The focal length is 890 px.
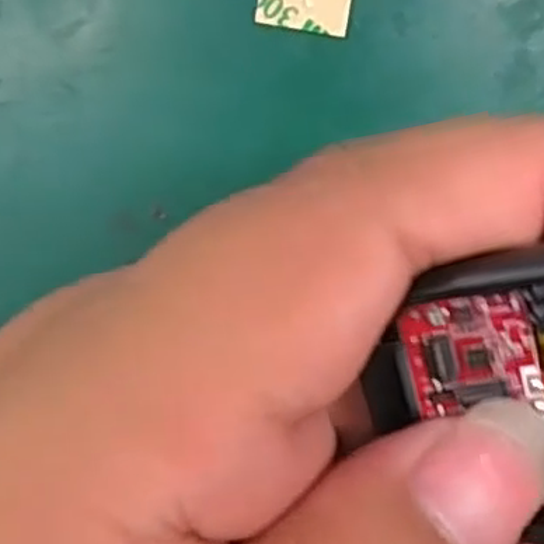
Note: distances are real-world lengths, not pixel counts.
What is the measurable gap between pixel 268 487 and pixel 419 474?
0.019 meters

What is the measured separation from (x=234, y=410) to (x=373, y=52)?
0.081 meters

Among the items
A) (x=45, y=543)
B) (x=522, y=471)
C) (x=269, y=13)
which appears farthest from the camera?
(x=269, y=13)

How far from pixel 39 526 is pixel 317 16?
95 millimetres

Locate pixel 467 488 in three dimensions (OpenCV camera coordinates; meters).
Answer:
(0.022, 0.024, 0.100)

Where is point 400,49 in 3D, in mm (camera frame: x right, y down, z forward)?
(22, -37, 147)

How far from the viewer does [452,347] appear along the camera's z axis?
101 millimetres

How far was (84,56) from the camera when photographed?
0.146 meters

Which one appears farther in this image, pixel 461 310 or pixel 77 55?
pixel 77 55

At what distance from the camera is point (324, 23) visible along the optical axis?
0.145m

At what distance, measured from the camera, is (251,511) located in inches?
3.57

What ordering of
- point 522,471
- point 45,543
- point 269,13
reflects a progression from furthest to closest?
1. point 269,13
2. point 522,471
3. point 45,543

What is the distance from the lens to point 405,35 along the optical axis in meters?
0.146

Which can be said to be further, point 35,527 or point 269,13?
point 269,13

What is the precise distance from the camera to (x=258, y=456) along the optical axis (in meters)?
0.088

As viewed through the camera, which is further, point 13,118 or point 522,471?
point 13,118

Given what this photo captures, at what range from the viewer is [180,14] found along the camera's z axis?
5.67 inches

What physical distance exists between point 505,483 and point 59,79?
0.095 meters

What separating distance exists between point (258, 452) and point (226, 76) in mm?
77

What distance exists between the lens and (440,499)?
0.099 meters

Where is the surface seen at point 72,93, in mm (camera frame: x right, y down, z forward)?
(-33, -30, 147)

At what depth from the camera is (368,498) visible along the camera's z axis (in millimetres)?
97

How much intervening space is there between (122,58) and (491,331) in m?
0.080
